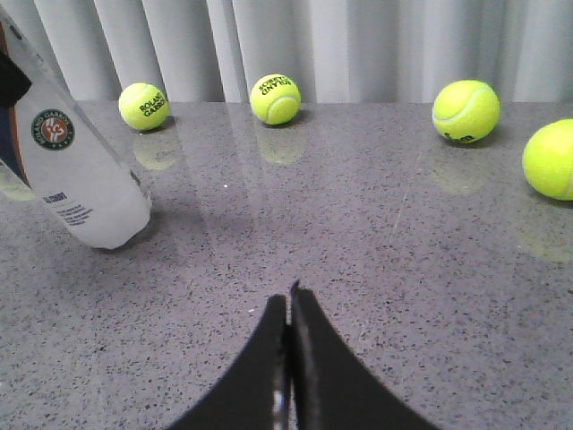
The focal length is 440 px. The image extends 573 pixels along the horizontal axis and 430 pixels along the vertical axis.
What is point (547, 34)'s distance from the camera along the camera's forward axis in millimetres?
537

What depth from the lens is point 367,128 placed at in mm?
567

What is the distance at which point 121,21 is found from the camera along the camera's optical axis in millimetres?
733

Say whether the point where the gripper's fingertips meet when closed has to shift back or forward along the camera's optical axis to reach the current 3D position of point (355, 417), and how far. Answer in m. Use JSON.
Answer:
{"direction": "back", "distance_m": 0.053}

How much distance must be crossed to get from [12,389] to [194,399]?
121 millimetres

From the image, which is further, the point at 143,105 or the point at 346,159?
the point at 143,105

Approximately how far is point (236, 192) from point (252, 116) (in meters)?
0.22

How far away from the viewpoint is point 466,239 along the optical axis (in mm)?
354

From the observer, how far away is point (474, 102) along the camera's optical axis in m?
0.46

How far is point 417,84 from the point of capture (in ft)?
2.10

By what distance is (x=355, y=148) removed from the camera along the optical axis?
1.713ft

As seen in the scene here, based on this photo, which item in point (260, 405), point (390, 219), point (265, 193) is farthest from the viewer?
point (265, 193)

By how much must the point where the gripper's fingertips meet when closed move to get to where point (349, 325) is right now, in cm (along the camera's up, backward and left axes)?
(-4.8, -17.6, -4.1)

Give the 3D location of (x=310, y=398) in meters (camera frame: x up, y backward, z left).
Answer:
(-0.031, -0.071, -0.004)

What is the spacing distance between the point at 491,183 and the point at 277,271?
0.741ft

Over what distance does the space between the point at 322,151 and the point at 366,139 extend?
5.9cm

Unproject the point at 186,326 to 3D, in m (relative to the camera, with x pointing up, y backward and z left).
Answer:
(-0.085, -0.310, 0.068)

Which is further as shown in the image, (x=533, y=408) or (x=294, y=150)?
(x=294, y=150)

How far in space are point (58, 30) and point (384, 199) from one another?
0.70 meters

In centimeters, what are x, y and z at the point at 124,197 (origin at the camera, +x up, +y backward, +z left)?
(0.6, -38.1, 13.7)

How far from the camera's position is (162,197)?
47.6 cm

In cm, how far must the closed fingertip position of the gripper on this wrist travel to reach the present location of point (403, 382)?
16.6

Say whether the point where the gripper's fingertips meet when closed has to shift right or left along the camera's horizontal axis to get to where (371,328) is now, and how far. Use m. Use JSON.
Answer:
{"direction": "right", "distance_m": 0.054}

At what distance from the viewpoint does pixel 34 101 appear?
0.30 meters

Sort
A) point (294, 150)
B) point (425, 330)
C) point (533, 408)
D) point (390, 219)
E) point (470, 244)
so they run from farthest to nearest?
point (294, 150) → point (390, 219) → point (470, 244) → point (425, 330) → point (533, 408)

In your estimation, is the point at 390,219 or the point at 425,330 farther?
the point at 390,219

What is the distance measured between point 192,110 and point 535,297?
56.0 centimetres
